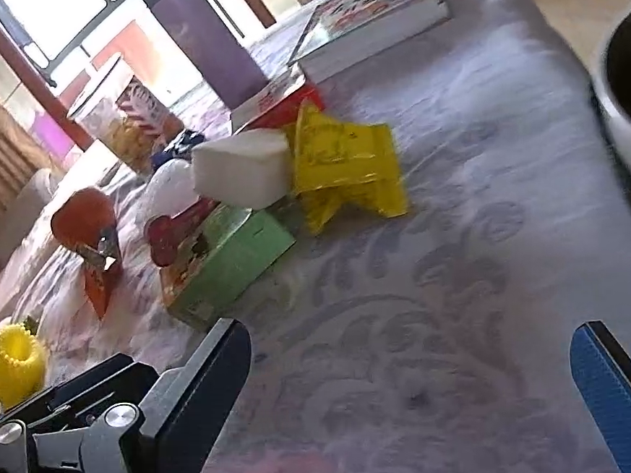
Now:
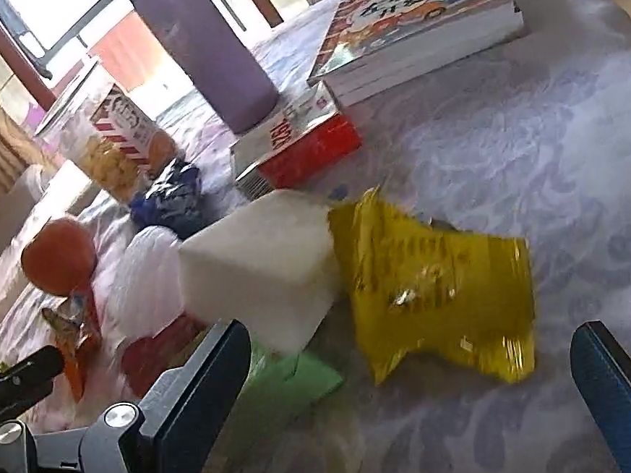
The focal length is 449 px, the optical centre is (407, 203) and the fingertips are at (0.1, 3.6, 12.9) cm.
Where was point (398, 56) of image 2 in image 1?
[353, 43]
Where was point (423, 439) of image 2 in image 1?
[337, 264]
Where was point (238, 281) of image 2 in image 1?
[229, 165]
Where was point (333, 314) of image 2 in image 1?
[292, 201]
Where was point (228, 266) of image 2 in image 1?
[224, 154]
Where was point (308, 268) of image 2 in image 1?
[274, 152]
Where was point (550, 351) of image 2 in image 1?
[419, 203]
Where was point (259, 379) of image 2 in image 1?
[238, 234]
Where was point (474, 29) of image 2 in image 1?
[408, 19]
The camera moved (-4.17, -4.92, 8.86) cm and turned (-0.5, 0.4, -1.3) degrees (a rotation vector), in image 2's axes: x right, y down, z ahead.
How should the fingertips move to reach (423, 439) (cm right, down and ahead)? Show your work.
Same point in image 1: (337, 264)
Lens distortion: too large to triangulate
Estimated depth ≈ 13.1 cm
Right of the camera ≈ 0.5 cm
Down from the camera ≈ 7.6 cm
From the fingertips = (right, down, depth) − fingertips = (0.5, 7.6, 13.1) − (0.1, 3.6, 12.9) = (0.4, 4.0, 0.2) cm
Is that point where the fingertips would close? no
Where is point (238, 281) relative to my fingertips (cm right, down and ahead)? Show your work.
Same point in image 1: (229, 165)
Lens distortion: too large to triangulate
Estimated depth ≈ 13.3 cm
Right of the camera ≈ -5.3 cm
Down from the camera ≈ 2.5 cm
From the fingertips = (right, down, depth) − fingertips = (-5.3, 2.5, 13.3) − (0.1, 3.6, 12.9) = (-5.4, -1.1, 0.4) cm
Is that point where the fingertips would close? no
